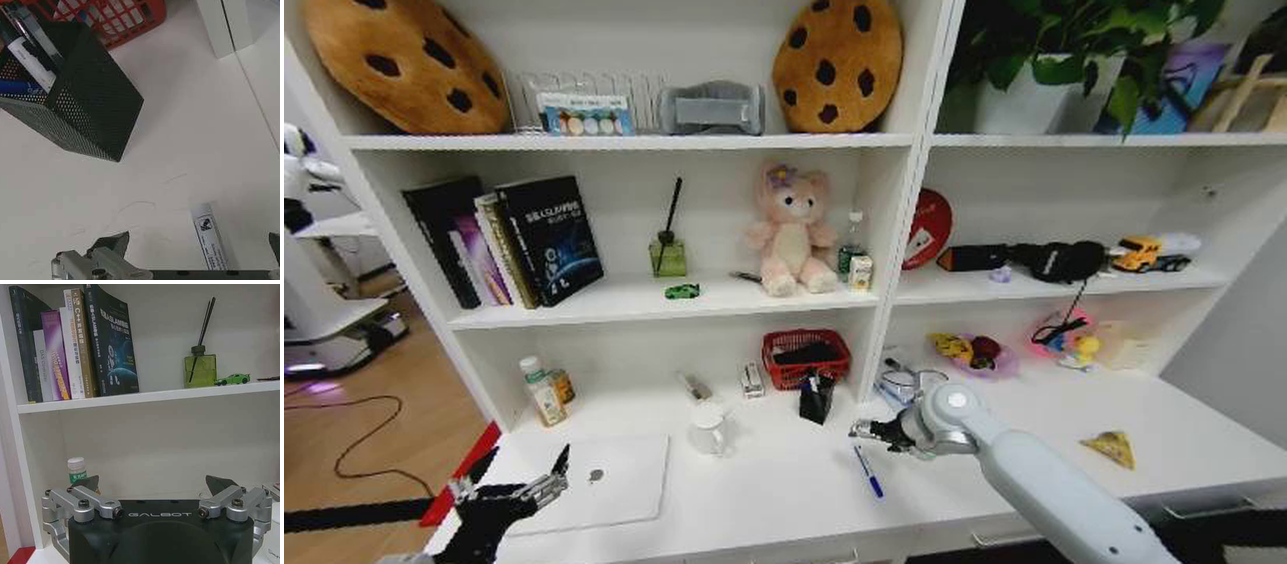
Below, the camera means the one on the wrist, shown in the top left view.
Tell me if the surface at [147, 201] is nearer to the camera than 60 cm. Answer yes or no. Yes
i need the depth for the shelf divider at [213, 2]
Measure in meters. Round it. Around 0.27 m
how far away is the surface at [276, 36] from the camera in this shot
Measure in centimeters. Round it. Around 31 cm
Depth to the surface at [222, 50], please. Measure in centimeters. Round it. Around 32 cm
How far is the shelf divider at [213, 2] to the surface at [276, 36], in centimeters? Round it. Around 8 cm
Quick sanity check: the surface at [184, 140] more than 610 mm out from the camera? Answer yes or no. No
